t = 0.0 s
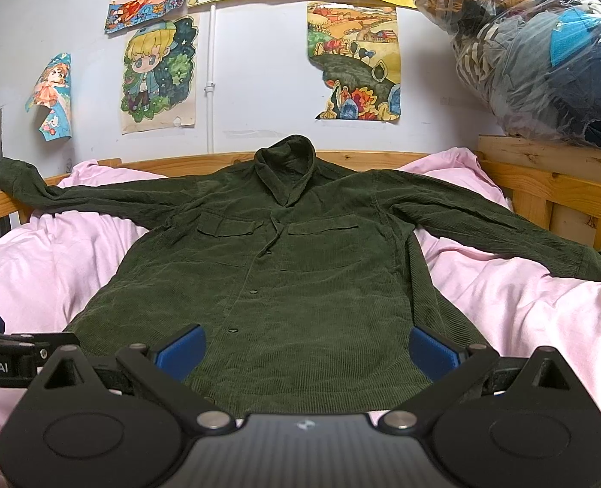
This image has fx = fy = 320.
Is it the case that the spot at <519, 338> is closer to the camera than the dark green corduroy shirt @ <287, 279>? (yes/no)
Yes.
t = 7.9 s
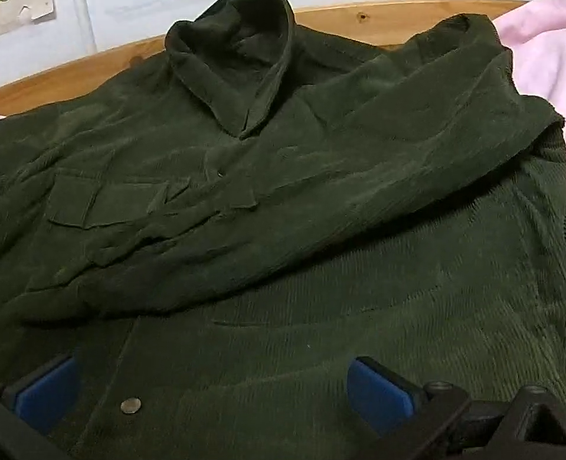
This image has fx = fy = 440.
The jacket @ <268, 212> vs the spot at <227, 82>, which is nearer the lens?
The jacket @ <268, 212>.
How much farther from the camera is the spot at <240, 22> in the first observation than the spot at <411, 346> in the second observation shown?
0.519 m.
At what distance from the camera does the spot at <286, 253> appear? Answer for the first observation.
Approximately 0.579 m.
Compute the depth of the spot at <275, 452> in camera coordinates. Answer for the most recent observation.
Approximately 0.193 m.
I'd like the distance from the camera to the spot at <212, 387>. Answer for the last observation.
Approximately 0.238 m.
